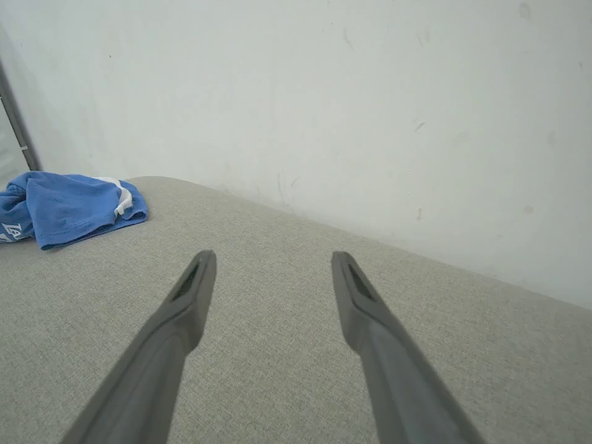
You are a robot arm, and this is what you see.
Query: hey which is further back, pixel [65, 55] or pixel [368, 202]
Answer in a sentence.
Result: Pixel [65, 55] is more distant.
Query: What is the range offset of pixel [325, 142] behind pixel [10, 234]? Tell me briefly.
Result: Something like 16.2 centimeters.
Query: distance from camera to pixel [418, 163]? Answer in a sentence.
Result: I'd say 43.3 centimeters.
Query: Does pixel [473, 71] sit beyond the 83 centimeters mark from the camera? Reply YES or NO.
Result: NO
